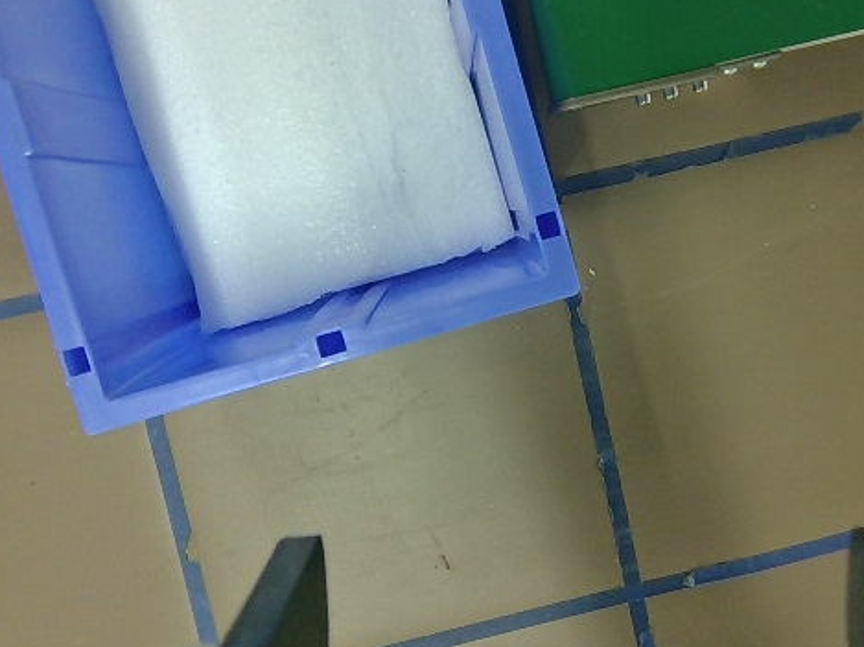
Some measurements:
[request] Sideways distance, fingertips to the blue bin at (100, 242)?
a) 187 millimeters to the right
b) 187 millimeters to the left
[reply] b)
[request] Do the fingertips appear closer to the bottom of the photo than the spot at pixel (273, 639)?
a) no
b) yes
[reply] a)
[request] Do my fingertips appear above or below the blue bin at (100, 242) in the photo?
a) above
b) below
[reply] b)
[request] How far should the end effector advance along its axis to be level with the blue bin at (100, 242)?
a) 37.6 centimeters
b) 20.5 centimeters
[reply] b)
